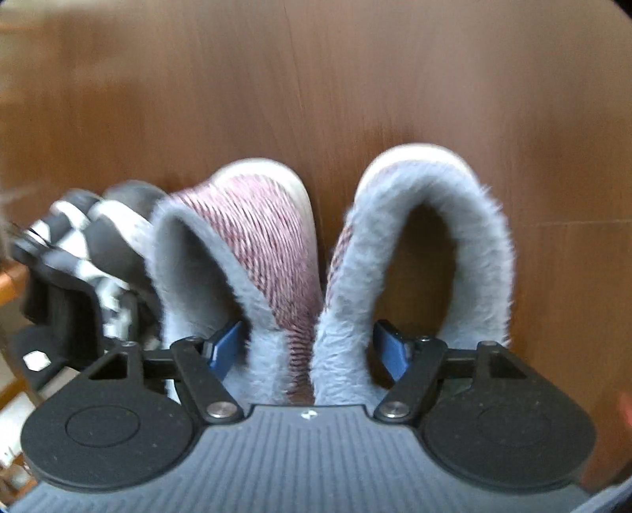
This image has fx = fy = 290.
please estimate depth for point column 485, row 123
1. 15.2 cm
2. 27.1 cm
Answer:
1. 15.2 cm
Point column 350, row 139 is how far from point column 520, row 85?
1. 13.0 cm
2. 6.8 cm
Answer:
1. 13.0 cm
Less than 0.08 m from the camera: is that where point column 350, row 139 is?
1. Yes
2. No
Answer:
2. No
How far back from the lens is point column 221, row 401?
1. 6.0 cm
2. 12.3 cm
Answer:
1. 6.0 cm
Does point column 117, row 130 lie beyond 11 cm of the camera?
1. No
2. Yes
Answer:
2. Yes
